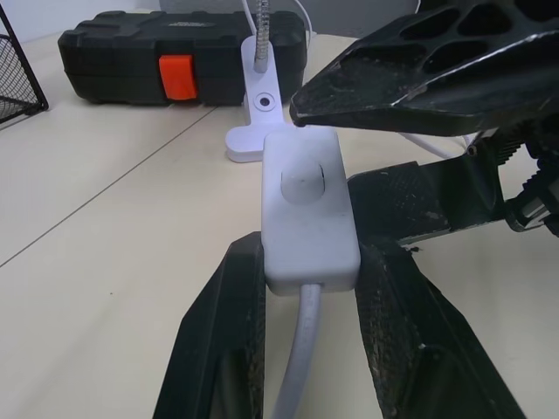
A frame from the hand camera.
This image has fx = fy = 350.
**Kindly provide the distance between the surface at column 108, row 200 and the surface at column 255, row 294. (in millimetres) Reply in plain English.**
My estimate is 211mm.

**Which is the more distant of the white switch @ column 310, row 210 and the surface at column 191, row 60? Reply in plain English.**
The surface at column 191, row 60 is deeper.

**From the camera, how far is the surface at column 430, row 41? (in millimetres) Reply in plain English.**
I'd say 66mm.

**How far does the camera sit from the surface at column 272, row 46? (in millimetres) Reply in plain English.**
334mm or so.

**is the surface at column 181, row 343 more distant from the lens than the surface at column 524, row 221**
Nope

